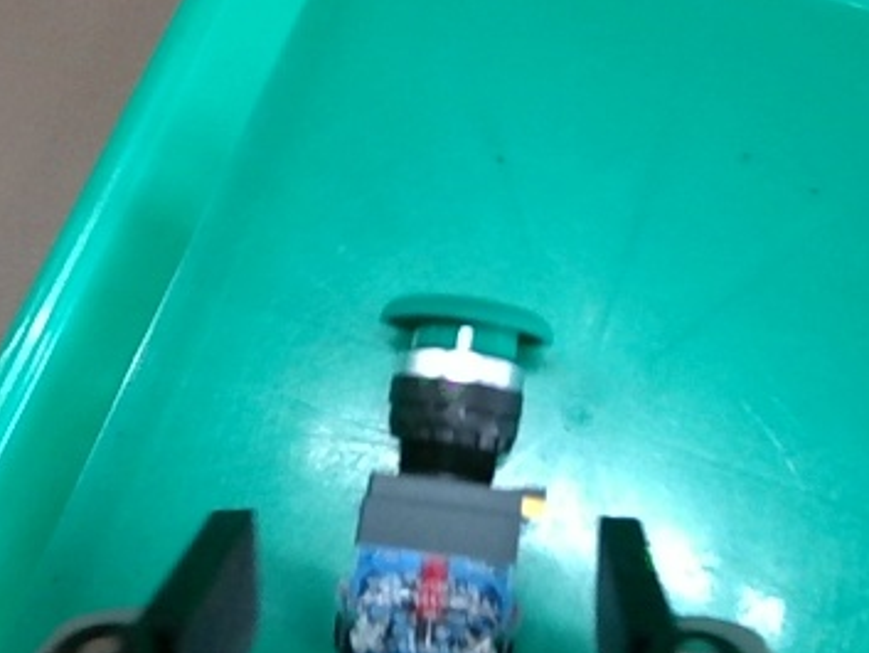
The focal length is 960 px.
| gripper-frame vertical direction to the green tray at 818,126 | Up |
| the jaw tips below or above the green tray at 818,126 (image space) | Below |
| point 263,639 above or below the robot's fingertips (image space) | Below |
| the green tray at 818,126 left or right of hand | Right |
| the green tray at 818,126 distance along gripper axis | 4.2 in |
